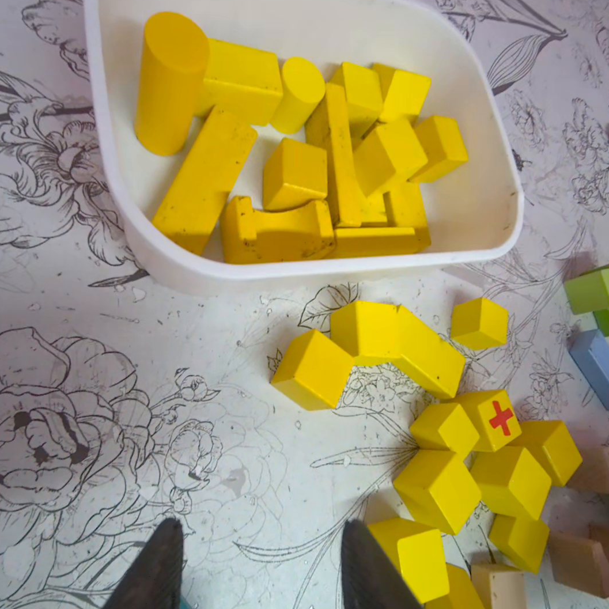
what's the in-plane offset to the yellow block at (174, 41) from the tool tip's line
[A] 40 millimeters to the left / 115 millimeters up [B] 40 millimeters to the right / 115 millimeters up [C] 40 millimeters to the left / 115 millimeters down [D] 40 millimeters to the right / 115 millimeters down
A
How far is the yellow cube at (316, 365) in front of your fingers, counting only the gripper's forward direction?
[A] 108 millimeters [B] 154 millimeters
A
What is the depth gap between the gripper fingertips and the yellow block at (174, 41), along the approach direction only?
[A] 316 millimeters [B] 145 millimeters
B
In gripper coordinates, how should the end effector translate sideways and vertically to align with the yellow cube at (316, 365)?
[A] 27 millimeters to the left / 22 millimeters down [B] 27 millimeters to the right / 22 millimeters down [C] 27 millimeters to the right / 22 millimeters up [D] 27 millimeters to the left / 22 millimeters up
B
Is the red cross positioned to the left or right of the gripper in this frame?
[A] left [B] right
B
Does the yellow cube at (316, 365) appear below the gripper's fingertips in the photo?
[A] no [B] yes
A
